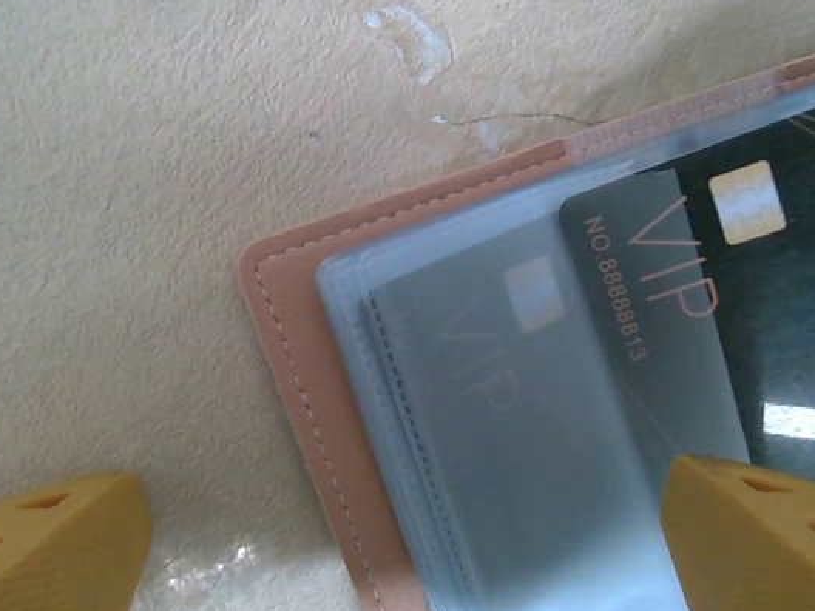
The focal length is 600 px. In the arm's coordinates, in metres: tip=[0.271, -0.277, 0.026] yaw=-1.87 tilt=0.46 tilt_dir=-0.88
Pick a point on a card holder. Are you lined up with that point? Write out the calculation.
Card holder: pixel (290, 364)
Where the gripper would land: (393, 480)
Gap right in the image ≈ -0.015 m
Gap up in the image ≈ 0.018 m
Image right, in the arm's axes = (cos(yaw), sin(yaw)) = (cos(-1.87), sin(-1.87)) = (-0.295, -0.956)
Image up, in the arm's axes = (-sin(yaw), cos(yaw)) = (0.956, -0.295)
Move = gap right × image right + gap up × image up = -0.015 × (-0.295, -0.956) + 0.018 × (0.956, -0.295) = (0.022, 0.009) m
New position = tip + move = (0.271, -0.277) + (0.022, 0.009) = (0.293, -0.268) m
Length of the move = √(0.022² + 0.009²) = 0.024 m
Lined up (within 0.02 m)? 0.024 ≥ 0.02, so no
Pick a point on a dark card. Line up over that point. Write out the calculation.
Dark card: pixel (777, 318)
Where the gripper would land: (393, 480)
Gap right in the image ≈ 0.067 m
Gap up in the image ≈ 0.025 m
Image right, in the arm's axes = (cos(yaw), sin(yaw)) = (cos(-1.87), sin(-1.87)) = (-0.295, -0.956)
Image up, in the arm's axes = (-sin(yaw), cos(yaw)) = (0.956, -0.295)
Move = gap right × image right + gap up × image up = 0.067 × (-0.295, -0.956) + 0.025 × (0.956, -0.295) = (0.004, -0.071) m
New position = tip + move = (0.271, -0.277) + (0.004, -0.071) = (0.275, -0.348) m
Length of the move = √(0.004² + (-0.071)²) = 0.071 m
Lined up before the move (within 0.02 m)? 0.071 ≥ 0.02, so no
